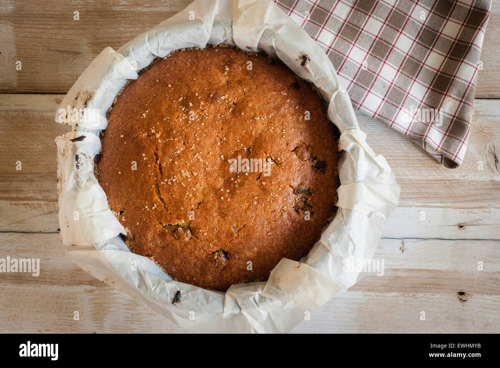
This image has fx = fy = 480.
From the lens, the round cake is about 427 mm away.
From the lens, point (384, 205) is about 440 mm away.
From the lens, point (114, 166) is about 443 mm away.
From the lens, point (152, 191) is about 427 mm away.
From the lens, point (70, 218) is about 436 mm away.
